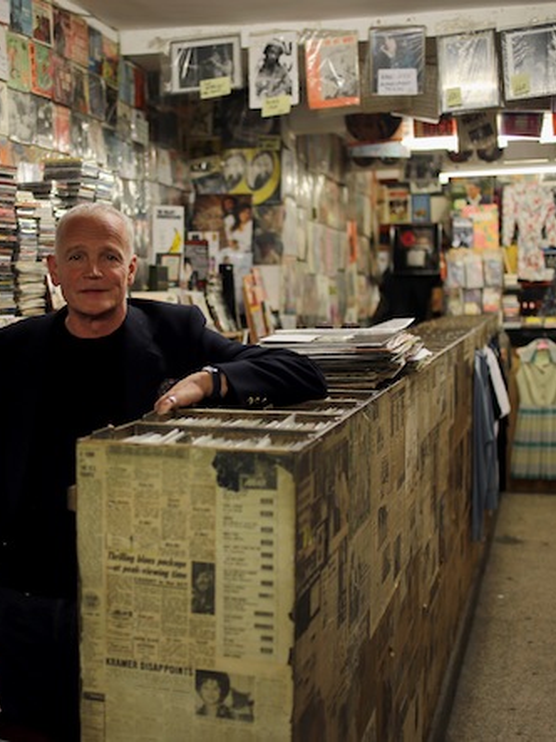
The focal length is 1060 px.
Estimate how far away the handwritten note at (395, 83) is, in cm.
560.0
